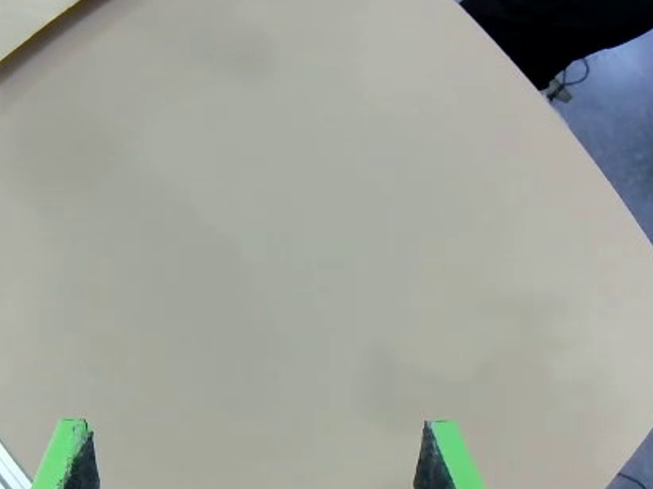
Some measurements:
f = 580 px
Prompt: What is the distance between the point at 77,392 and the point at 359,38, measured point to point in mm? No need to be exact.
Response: ~402 millimeters

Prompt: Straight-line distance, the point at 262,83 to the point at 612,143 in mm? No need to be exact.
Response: I'd say 1469 millimeters.

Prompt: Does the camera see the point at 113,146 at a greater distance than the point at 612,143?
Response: No.

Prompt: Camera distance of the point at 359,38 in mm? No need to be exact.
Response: It's 518 millimeters away.

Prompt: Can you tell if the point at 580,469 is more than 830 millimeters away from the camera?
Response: No.

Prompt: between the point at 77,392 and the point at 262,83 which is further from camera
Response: The point at 262,83 is more distant.

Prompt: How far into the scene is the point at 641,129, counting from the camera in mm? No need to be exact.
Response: 1646 millimeters or so.

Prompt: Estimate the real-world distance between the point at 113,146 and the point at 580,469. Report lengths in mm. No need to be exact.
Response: Around 521 millimeters, point to point.

